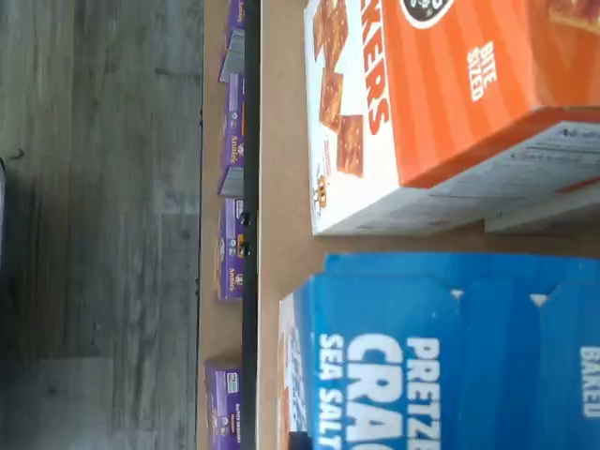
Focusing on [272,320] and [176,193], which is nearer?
[272,320]

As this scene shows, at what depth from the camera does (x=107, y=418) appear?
0.937m

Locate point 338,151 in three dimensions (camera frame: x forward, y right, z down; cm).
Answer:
(26.9, 1.5, -4.0)

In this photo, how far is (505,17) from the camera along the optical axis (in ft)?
0.446

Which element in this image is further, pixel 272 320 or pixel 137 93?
pixel 137 93

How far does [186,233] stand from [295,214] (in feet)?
2.351

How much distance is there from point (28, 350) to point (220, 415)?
40.3cm

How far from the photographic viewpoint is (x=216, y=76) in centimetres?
100.1

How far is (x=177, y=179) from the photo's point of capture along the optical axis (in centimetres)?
102.1

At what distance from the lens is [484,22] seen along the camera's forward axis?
145mm

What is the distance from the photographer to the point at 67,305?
95.0cm

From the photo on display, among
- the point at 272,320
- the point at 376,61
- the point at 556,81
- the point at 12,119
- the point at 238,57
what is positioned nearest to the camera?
the point at 556,81

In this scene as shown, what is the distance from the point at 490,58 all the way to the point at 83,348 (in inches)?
36.80

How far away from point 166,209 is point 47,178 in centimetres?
20.3

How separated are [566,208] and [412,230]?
0.249 ft

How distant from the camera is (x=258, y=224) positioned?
334 mm

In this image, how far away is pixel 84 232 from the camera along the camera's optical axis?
973mm

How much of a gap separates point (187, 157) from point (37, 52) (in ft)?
1.035

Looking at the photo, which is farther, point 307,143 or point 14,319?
point 14,319

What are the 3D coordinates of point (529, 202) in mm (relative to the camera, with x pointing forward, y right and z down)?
(228, 89, -13)

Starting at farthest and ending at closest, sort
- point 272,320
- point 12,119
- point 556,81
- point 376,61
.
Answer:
point 12,119, point 272,320, point 376,61, point 556,81

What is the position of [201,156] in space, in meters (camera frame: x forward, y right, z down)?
(1.025, -0.194, -0.143)

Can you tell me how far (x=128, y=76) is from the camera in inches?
40.55
